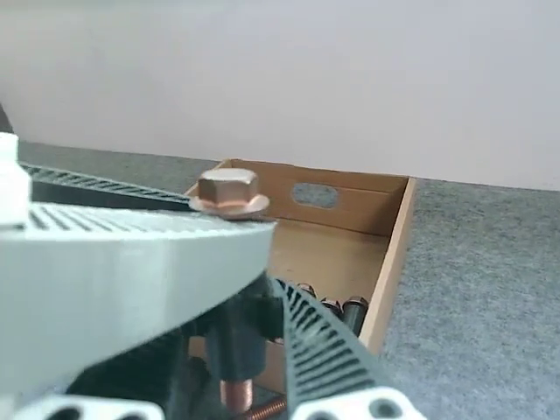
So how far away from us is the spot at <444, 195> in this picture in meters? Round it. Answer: About 0.41 m
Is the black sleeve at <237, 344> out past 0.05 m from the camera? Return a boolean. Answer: True
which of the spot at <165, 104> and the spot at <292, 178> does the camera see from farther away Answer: The spot at <165, 104>
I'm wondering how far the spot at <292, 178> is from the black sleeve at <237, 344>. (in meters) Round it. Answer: About 0.25 m
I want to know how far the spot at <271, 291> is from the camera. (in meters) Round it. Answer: About 0.11 m
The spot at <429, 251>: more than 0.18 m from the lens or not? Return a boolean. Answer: True
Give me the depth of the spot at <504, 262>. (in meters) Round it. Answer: About 0.32 m
